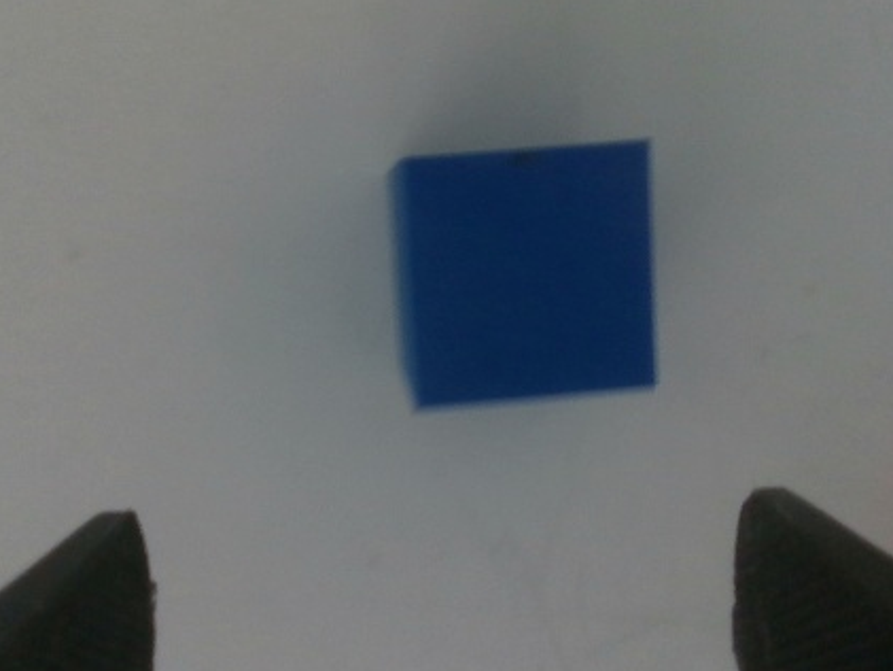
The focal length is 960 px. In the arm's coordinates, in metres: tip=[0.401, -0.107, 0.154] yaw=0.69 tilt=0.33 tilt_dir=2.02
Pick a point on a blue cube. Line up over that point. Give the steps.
Blue cube: pixel (524, 270)
Spot straight below the gripper: (404, 415)
Offset right in the picture ~ 0.023 m
Offset up in the picture ~ 0.036 m
Picture right, in the arm's axes = (cos(yaw), sin(yaw)) = (cos(0.69), sin(0.69)) = (0.771, 0.637)
Picture up, in the arm's axes = (-sin(yaw), cos(yaw)) = (-0.637, 0.771)
Move = offset right * picture right + offset up * picture up = 0.023 * (0.771, 0.637) + 0.036 * (-0.637, 0.771) = (-0.005, 0.042) m
Goal = tip + move = (0.401, -0.107) + (-0.005, 0.042) = (0.396, -0.065) m
Length of the move = sqrt((-0.005)**2 + 0.042**2) = 0.042 m
Lined up before the move (within 0.02 m)? 0.042 >= 0.02, so no
